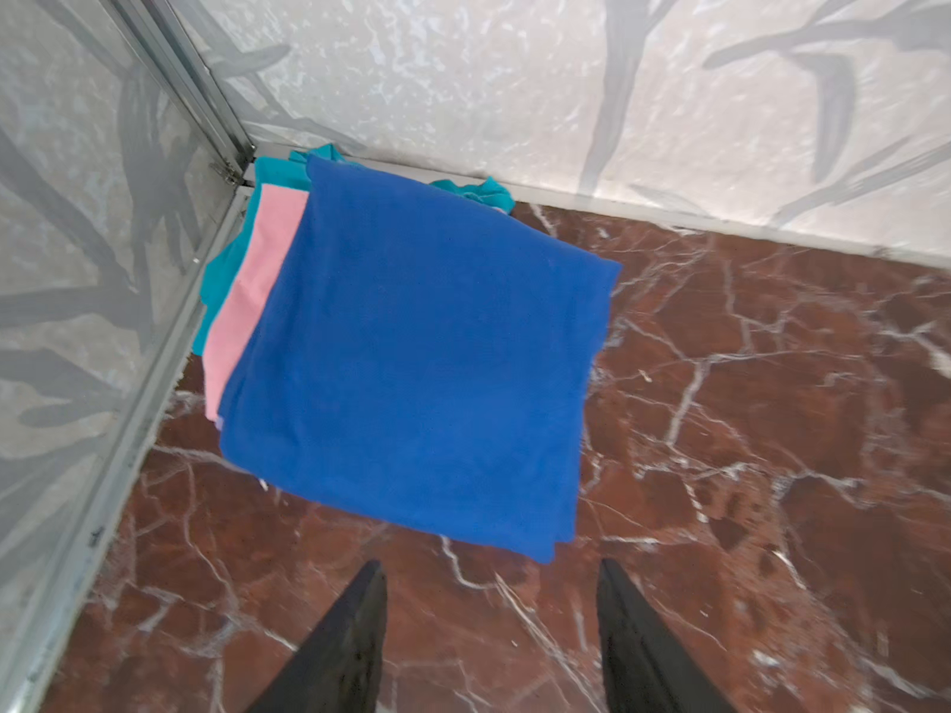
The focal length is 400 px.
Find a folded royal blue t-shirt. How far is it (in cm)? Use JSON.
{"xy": [415, 370], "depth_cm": 27.2}
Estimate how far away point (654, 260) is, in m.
0.393
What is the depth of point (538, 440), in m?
0.274
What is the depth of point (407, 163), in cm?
44.4
